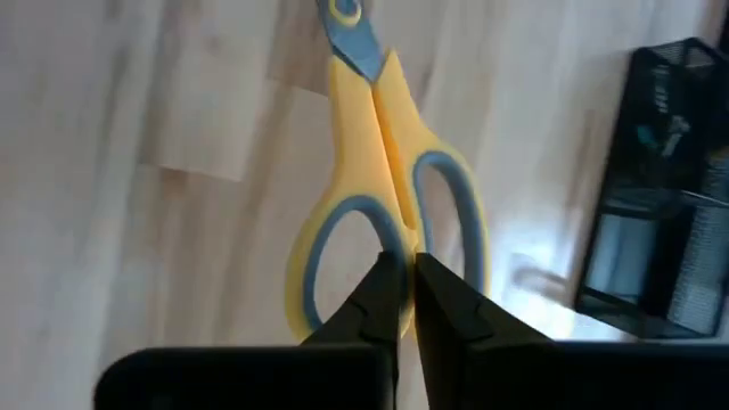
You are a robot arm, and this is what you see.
Operator: Please give distance of the surface at (329, 310) from the surface at (289, 112).
(1) 19.2 cm
(2) 66.2 cm
(3) 35.7 cm
(4) 10.4 cm
Robot: (4) 10.4 cm
Operator: how far away is the surface at (434, 115) from the surface at (197, 117)
(1) 12.1 cm
(2) 7.8 cm
Robot: (1) 12.1 cm
Operator: The surface at (197, 117) or the surface at (434, 115): which one is nearer the camera?
(1) the surface at (197, 117)
(2) the surface at (434, 115)
Robot: (1) the surface at (197, 117)
Operator: What is the distance between the camera and the surface at (289, 112)?
(1) 7.9 cm
(2) 17.3 cm
(3) 11.7 cm
(4) 5.3 cm
Robot: (2) 17.3 cm
Operator: What distance separates the surface at (518, 310) from the surface at (68, 140)?
(1) 26.8 cm
(2) 18.3 cm
Robot: (1) 26.8 cm
Operator: For this image, determine the depth of the surface at (518, 310).
(1) 88.2 cm
(2) 38.9 cm
(3) 58.6 cm
(4) 25.9 cm
Robot: (4) 25.9 cm
Operator: what depth is the surface at (68, 140) at
(1) 29.0 cm
(2) 20.1 cm
(3) 14.0 cm
(4) 41.8 cm
Robot: (3) 14.0 cm
